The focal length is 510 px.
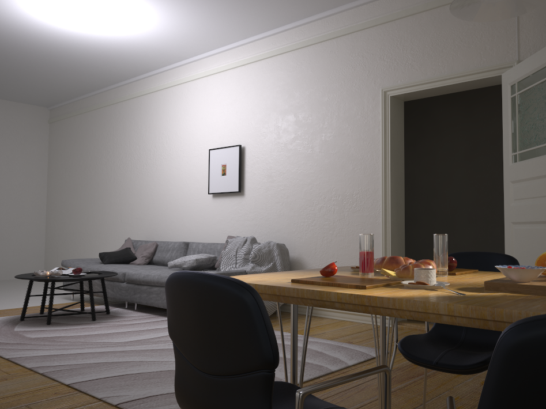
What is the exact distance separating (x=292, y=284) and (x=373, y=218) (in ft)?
11.7

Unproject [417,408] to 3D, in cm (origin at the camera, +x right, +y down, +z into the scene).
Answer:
(73, 103, 255)

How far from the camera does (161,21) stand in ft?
18.8

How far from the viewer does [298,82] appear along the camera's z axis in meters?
5.63

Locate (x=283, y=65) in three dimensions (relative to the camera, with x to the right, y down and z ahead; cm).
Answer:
(12, -158, 580)

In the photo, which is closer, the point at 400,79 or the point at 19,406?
the point at 19,406

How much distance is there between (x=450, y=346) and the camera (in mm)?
2130

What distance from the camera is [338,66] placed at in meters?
5.26

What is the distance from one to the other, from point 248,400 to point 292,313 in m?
0.56

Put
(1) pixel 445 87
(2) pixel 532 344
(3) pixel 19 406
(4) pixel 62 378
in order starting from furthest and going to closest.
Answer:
(1) pixel 445 87, (4) pixel 62 378, (3) pixel 19 406, (2) pixel 532 344

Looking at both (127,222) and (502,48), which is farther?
(127,222)

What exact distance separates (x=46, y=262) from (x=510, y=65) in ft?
28.6

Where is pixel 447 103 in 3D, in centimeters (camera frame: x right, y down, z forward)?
(277, -159, 794)

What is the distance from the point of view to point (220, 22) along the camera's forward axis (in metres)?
5.70

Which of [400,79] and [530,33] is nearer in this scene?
[530,33]

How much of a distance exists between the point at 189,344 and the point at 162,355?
8.69 feet

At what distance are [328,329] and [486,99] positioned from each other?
4816 millimetres

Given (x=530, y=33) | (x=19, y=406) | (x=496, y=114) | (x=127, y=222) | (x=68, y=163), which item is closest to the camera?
(x=19, y=406)

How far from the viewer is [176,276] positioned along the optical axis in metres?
1.18

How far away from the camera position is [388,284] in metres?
1.39

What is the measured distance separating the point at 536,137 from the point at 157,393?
3.01 metres

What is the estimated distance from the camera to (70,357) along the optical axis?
362 centimetres

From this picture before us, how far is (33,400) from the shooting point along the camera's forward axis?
2.76 m
